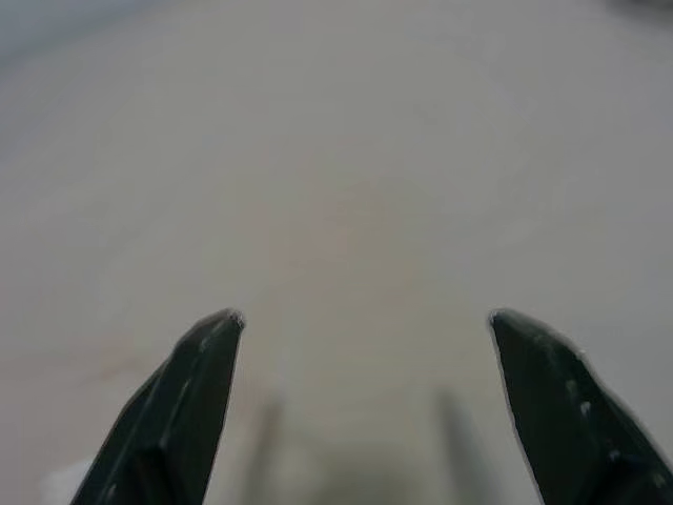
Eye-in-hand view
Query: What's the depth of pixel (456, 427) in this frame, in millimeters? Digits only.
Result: 165
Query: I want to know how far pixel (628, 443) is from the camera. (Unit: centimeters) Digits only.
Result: 6.5
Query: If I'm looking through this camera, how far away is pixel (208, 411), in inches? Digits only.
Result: 3.3
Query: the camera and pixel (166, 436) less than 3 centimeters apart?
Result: no
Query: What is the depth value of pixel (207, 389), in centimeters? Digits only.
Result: 8.2
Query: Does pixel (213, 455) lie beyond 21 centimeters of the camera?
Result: no
